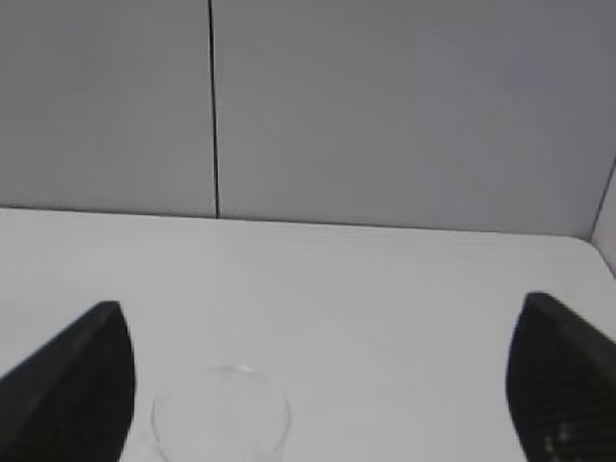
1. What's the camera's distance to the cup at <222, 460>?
41.8 cm
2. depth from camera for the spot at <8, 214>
64.9 cm
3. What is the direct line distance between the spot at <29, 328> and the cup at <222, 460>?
20.2 cm
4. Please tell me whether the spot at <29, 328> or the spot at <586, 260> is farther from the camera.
the spot at <586, 260>
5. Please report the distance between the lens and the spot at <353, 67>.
57.5 cm
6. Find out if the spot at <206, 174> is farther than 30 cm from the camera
yes
